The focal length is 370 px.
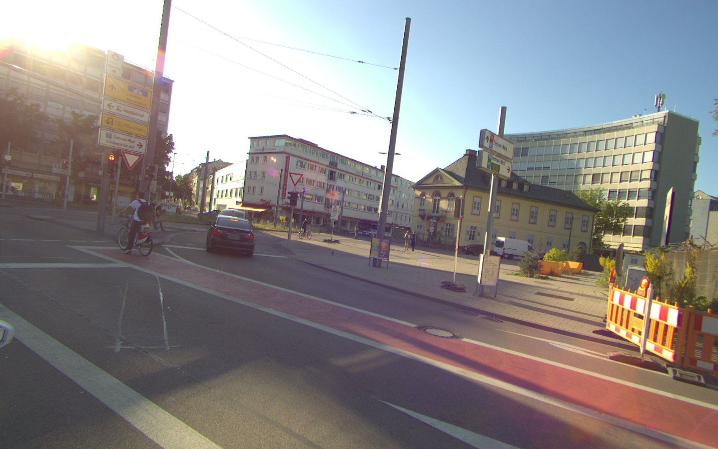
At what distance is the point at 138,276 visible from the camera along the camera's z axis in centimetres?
773

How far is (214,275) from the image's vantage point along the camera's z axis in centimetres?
921

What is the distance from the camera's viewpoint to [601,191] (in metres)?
64.2

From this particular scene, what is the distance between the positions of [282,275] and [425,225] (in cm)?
4792

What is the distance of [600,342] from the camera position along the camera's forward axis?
785cm

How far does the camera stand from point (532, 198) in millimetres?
55347

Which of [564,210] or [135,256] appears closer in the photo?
[135,256]

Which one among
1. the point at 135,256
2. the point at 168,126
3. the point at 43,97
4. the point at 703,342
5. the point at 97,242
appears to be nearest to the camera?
the point at 703,342

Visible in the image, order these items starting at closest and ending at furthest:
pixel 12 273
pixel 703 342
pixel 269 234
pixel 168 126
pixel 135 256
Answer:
pixel 12 273 < pixel 703 342 < pixel 135 256 < pixel 269 234 < pixel 168 126

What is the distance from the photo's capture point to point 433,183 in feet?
185

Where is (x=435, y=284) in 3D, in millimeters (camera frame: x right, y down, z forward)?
(2649, 1688, 13011)

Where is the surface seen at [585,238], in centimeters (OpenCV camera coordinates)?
(3663, 56, 6004)

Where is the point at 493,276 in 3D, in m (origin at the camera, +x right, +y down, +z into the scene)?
(4.15, 1.27, 11.54)

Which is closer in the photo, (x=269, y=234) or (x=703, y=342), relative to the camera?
(x=703, y=342)

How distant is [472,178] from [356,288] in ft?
156

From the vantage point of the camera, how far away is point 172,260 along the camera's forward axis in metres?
10.6

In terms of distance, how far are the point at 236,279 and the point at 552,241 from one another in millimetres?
58887

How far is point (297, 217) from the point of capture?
2815 inches

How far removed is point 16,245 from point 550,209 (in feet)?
202

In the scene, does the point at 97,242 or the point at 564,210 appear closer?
the point at 97,242

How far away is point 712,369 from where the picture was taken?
5.91 meters

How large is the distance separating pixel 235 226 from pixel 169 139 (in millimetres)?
44273

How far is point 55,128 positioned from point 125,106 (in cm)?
4267
